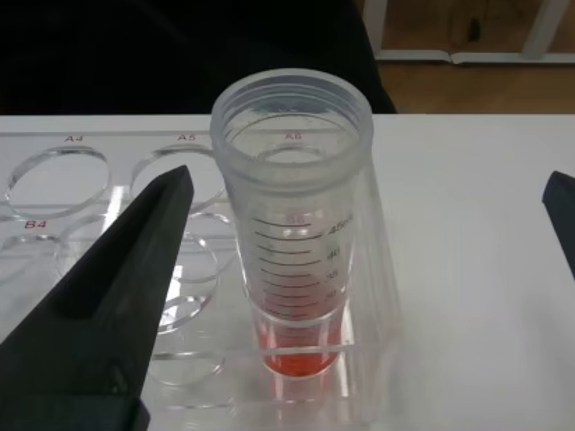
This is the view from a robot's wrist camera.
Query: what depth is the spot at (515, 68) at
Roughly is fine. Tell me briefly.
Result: Estimated at 1.52 m.
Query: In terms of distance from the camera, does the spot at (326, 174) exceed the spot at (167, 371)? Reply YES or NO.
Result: NO
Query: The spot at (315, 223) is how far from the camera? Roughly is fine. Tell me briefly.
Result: About 0.09 m from the camera.
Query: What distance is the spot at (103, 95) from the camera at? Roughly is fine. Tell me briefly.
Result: I'd estimate 0.50 m.
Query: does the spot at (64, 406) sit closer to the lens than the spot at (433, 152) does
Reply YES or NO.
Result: YES
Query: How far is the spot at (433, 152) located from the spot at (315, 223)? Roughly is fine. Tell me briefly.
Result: I get 0.18 m.
